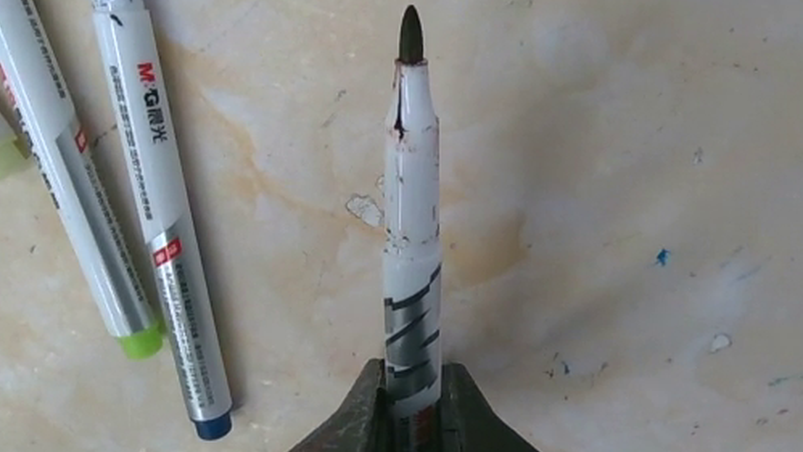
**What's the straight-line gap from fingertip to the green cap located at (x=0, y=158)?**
about 10.1 cm

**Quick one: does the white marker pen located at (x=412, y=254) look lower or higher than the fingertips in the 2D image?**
higher

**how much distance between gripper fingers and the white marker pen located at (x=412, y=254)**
about 4.8 cm

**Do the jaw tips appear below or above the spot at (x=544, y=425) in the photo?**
above

